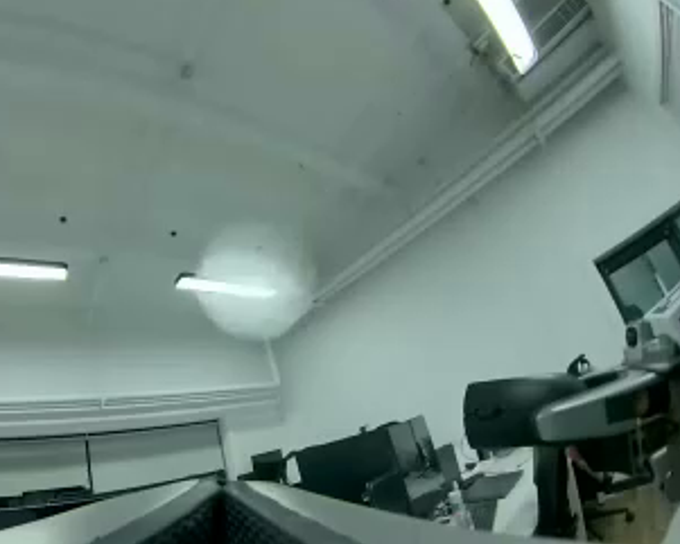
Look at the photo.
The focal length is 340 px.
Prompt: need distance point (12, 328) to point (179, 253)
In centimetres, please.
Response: 211.7 centimetres

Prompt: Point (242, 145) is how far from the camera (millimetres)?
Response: 2725 millimetres

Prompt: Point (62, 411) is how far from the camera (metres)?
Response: 2.432 metres

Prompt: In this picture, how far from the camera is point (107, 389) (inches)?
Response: 119.4 inches

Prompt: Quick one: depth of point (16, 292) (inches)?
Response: 100.1 inches

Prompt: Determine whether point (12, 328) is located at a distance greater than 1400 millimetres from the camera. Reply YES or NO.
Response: YES

